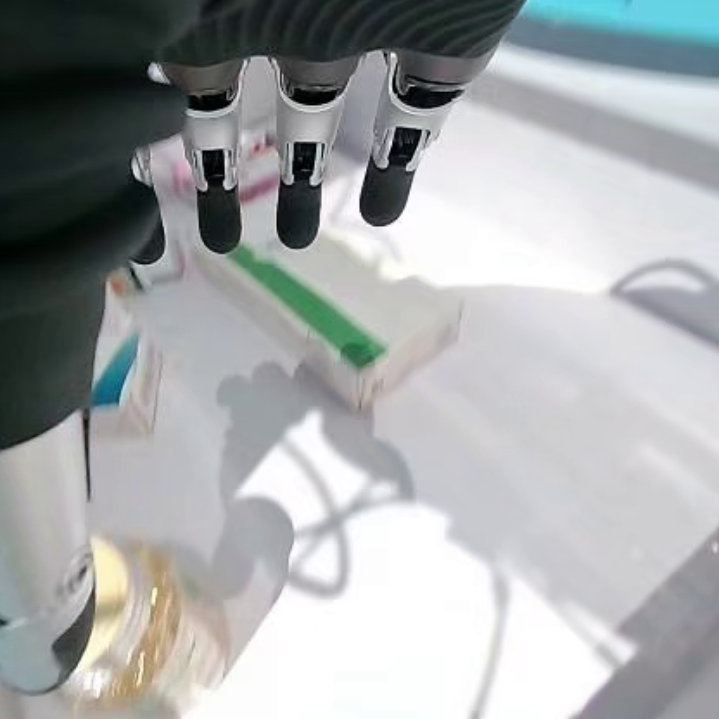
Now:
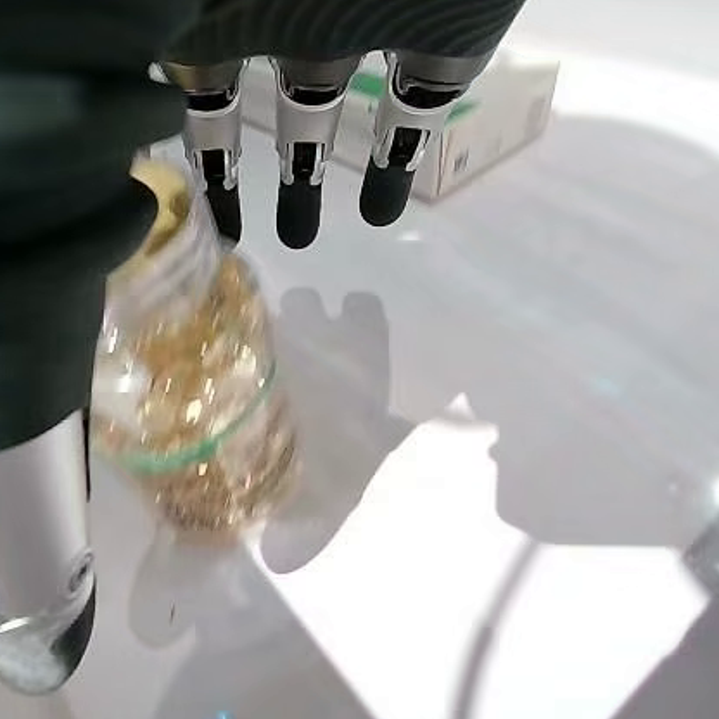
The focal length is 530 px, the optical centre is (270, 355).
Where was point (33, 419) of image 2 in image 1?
on the gripper
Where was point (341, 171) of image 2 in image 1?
[288, 372]
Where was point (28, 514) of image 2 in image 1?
on the gripper
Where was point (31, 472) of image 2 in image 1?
on the gripper
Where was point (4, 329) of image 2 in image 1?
on the gripper
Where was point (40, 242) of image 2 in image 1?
on the gripper
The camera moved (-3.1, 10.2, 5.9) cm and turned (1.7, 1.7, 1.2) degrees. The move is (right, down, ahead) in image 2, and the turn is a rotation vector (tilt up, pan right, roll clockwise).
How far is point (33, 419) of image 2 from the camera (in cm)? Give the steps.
In image 1: it moves with the camera, so can't triangulate
Depth ≈ 6.2 cm
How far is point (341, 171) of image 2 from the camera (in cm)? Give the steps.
In image 1: (288, 372)
Lens distortion: small
Corrected for the turn = (288, 372) rotated by (-1.7, -1.7, -1.2) degrees = (273, 388)
Shift in y = 388 - 171 = 217 px
Pixels from centre = 388 - 355 = 33 px
Depth = (focal length · move down - pixels from centre · move ahead) / shift = (530 · 10.2 - 33 · 5.9) / 217 = (5406 - 194.7) / 217 = 5211.3 / 217 = 24.0 cm
